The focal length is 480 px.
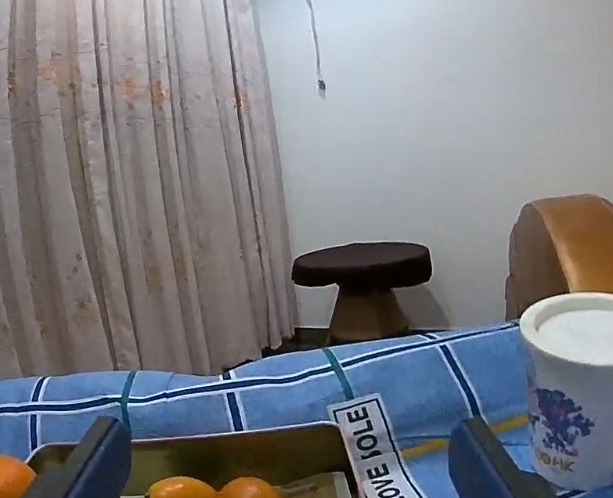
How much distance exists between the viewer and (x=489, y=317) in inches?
92.73

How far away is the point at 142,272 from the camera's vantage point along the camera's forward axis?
1596mm

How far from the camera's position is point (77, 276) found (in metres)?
1.276

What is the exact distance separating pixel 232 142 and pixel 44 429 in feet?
6.511

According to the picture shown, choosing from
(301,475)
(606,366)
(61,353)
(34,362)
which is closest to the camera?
(606,366)

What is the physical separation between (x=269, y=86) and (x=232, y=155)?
605 millimetres

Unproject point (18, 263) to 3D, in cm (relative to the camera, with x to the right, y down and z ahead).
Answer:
(-78.7, 2.5, 114.9)

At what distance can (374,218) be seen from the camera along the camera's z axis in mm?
2476

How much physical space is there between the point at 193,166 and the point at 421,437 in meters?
1.831

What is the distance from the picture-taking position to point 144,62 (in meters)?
1.635

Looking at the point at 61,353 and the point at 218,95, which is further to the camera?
the point at 218,95

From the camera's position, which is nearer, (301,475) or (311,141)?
(301,475)

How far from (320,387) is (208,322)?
1.762 meters

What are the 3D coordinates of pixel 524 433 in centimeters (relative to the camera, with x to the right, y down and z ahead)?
(15.3, 12.4, 29.1)

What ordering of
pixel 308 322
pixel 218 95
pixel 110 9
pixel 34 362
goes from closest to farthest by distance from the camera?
pixel 34 362
pixel 110 9
pixel 218 95
pixel 308 322

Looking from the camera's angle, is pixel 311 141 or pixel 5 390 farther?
pixel 311 141

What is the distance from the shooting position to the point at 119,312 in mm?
1429

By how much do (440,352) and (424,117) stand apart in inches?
85.31

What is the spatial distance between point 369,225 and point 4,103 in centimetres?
183.1

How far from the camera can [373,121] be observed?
2.398m

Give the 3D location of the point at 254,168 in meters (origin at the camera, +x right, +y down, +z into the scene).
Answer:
(-0.254, -0.395, 2.332)

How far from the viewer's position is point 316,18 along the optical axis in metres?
2.388

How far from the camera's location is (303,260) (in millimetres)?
2110
